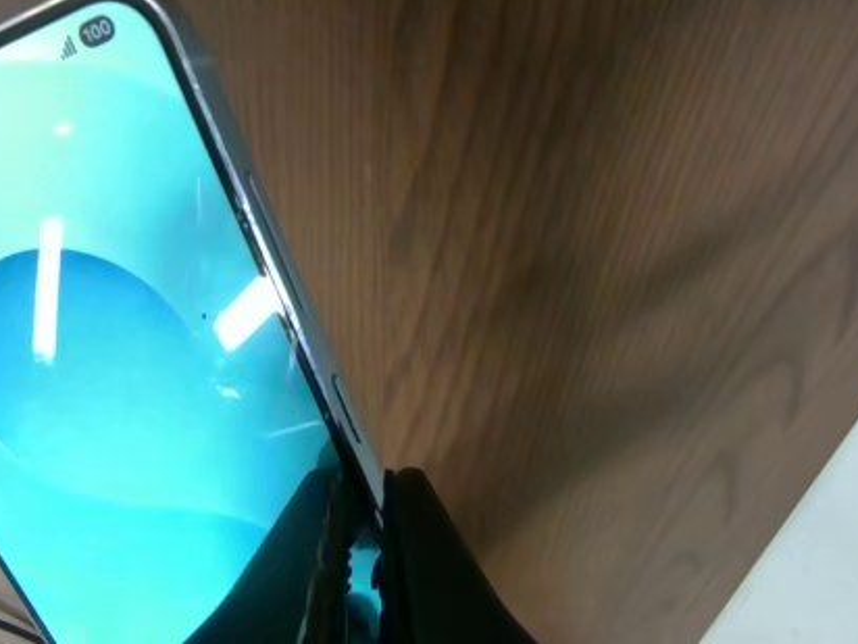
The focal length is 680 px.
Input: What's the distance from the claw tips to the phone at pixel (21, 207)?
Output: 60 millimetres
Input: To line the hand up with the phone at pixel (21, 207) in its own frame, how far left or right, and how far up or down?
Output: 41 millimetres left, 42 millimetres up
